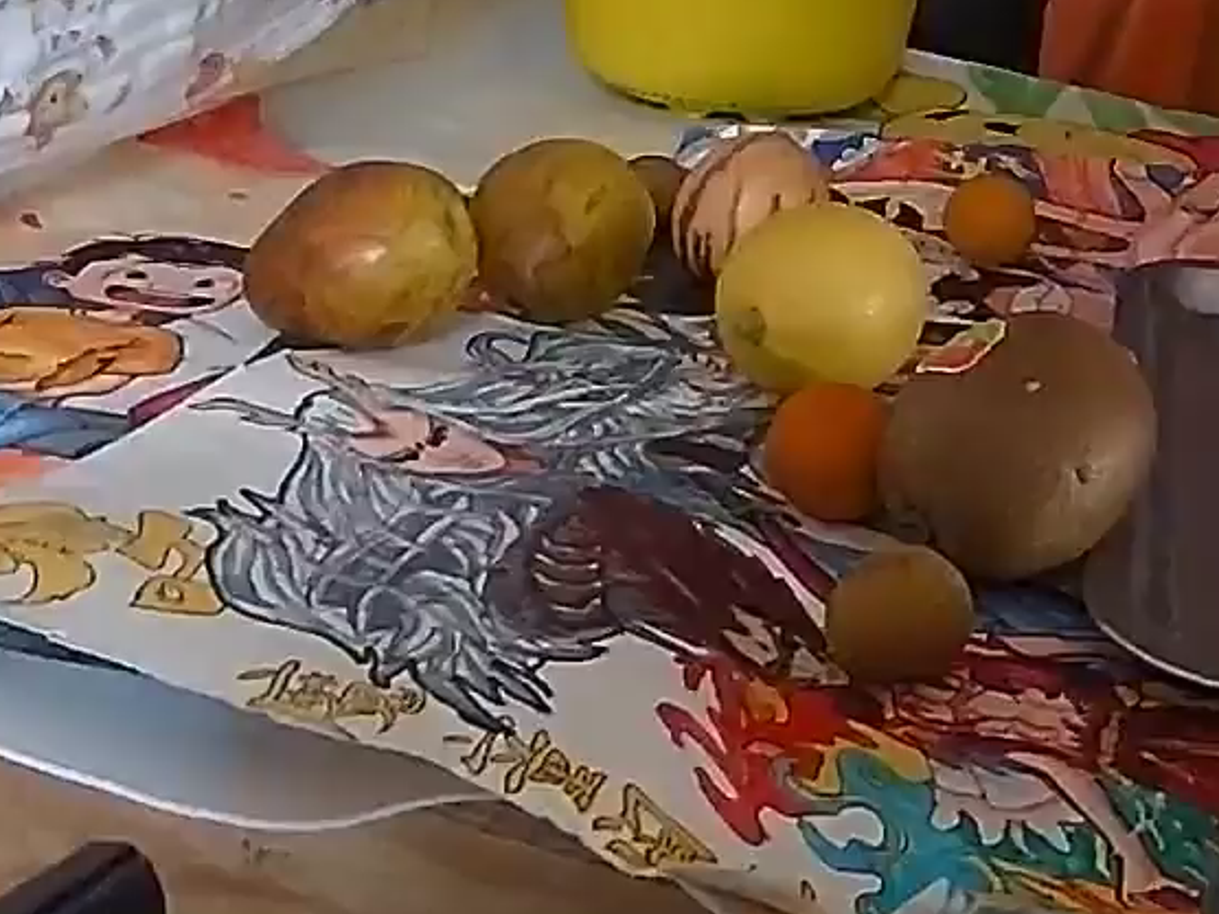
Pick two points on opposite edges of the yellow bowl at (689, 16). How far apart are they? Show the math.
Physical size: about 16.8 cm
Opposite edges: (565, 2), (910, 23)
Apparent size = sqrt((910 - 565)^2 + (23 - 2)^2) = 346 px
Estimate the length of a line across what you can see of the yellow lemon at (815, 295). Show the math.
Physical size: about 5.7 cm
Opposite edges: (715, 295), (926, 295)
Apparent size = 926 - 715 = 211 px
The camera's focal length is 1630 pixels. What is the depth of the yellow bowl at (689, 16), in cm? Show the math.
Depth = focal length * physical size / apparent size = 1630 * 16.8 / 346 = 79.1 cm
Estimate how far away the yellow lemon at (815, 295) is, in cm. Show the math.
Depth = focal length * physical size / apparent size = 1630 * 5.7 / 211 = 44.0 cm
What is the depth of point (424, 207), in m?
0.432
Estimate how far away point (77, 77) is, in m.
0.480
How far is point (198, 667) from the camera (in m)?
0.258
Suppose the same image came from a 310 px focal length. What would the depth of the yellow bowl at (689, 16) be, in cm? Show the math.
Depth = focal length * physical size / apparent size = 310 * 16.8 / 346 = 15.1 cm
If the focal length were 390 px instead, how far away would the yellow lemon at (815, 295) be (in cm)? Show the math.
Depth = focal length * physical size / apparent size = 390 * 5.7 / 211 = 10.5 cm
